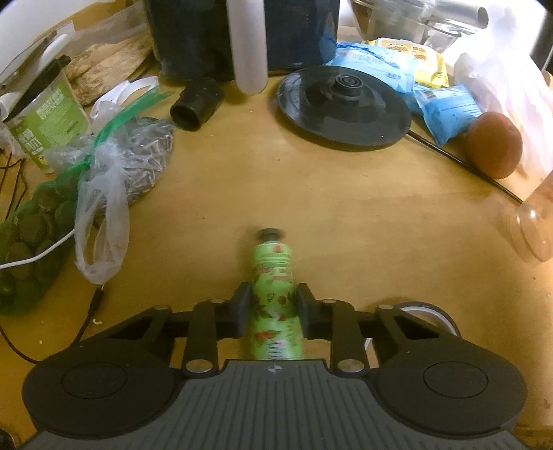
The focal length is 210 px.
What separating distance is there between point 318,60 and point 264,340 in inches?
11.04

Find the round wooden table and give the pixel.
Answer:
(311,193)

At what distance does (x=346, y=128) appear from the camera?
161 millimetres

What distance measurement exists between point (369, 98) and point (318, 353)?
21.8cm

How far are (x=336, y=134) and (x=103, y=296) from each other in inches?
9.55

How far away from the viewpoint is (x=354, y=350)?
0.202ft

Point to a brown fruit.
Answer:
(491, 145)

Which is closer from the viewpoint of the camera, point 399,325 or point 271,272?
point 399,325

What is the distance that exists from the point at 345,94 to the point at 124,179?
0.209m

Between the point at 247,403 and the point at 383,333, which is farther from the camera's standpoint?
the point at 383,333

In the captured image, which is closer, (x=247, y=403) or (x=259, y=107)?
(x=247, y=403)

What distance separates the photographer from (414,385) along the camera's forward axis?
4.1 cm

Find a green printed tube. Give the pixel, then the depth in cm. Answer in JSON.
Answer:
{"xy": [275, 294], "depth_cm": 11.9}

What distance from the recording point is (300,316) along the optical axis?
10.4cm

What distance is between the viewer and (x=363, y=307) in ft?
0.406

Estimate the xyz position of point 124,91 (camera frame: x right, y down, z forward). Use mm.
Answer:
(-250, -233, 225)

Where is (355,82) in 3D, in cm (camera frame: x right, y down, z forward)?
(7.4, -14.1, 15.3)

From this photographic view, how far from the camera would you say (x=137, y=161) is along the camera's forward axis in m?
0.152

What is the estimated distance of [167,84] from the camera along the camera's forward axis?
9.00 inches

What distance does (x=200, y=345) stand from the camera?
0.064m
